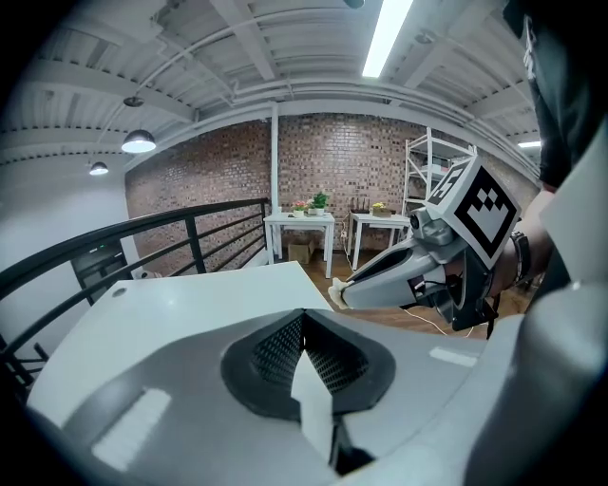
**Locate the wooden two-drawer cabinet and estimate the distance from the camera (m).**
Not in the image.

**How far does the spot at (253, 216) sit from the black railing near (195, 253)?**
About 1.13 meters.

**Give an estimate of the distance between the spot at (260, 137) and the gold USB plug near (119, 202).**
Can't see any gold USB plug.

